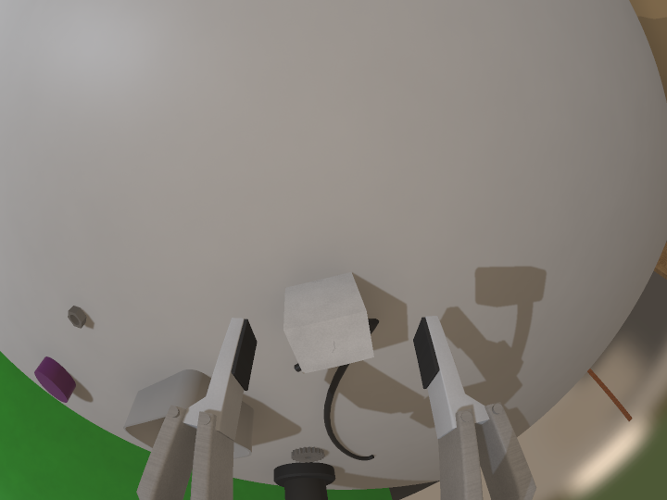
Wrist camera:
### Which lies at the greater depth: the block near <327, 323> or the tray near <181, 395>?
For the block near <327, 323> versus the tray near <181, 395>, the deeper object is the tray.

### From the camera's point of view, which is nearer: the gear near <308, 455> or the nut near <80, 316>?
Measured from the camera, the closer of the gear near <308, 455> and the nut near <80, 316> is the nut.

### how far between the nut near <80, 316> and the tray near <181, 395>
The distance from the nut near <80, 316> to the tray near <181, 395> is 10.7 cm.

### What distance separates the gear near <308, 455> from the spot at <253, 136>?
The distance of the gear near <308, 455> from the spot at <253, 136> is about 32.8 cm.

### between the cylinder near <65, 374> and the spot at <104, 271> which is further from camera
In terms of distance to the camera, between the cylinder near <65, 374> and the spot at <104, 271> the larger belongs to the cylinder near <65, 374>.

